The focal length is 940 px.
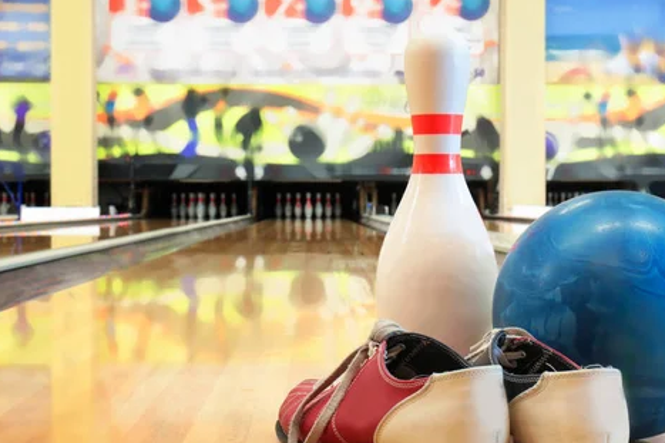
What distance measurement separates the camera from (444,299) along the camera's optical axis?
113 cm

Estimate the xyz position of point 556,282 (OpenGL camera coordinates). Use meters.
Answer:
(0.22, -0.06, -0.94)

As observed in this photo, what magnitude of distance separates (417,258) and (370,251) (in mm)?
2824

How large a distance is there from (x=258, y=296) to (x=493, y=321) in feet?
3.88

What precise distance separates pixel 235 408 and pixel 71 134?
6.94 m

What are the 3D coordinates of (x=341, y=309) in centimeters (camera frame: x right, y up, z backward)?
(2, -18, -195)

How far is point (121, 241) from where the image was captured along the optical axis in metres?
3.83

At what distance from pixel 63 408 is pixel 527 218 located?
6.04m

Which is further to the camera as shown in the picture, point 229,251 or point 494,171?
point 494,171

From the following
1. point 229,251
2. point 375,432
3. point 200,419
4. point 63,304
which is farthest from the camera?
point 229,251

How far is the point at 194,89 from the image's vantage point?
779cm

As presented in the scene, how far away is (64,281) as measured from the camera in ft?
8.72

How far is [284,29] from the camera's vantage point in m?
7.87

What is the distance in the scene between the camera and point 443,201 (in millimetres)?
1174

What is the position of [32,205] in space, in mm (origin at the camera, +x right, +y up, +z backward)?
(-2555, 133, -8107)

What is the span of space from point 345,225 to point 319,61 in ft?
5.32

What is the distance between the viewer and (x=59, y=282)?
260 centimetres

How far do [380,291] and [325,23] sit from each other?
271 inches

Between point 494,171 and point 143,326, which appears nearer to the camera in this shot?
point 143,326

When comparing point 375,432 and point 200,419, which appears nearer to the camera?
point 375,432

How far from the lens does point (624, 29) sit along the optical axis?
7.72 metres

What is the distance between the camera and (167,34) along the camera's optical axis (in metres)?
7.80

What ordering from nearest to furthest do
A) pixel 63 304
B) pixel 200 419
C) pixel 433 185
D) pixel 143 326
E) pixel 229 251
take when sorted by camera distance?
pixel 200 419, pixel 433 185, pixel 143 326, pixel 63 304, pixel 229 251
